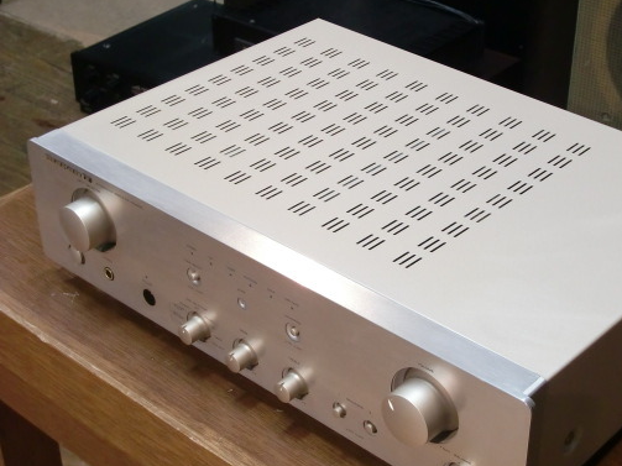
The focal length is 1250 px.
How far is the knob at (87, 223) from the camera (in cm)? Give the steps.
Endpoints: (86, 195), (86, 251)
Real span ≈ 4.0 cm
Span in pixels = 251 - 195 = 56 px
Depth = focal length × real span / span in pixels = 1250 × 4.0 / 56 = 89.3 cm
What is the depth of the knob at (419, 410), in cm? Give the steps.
Endpoints: (402, 379), (452, 431)
Real span ≈ 4.3 cm
Span in pixels = √((452 - 402)² + (431 - 379)²) = 72 px
Depth = focal length × real span / span in pixels = 1250 × 4.3 / 72 = 74.7 cm
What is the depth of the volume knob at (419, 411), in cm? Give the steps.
Endpoints: (403, 378), (451, 432)
Real span ≈ 4.3 cm
Span in pixels = √((451 - 403)² + (432 - 378)²) = 72 px
Depth = focal length × real span / span in pixels = 1250 × 4.3 / 72 = 74.7 cm
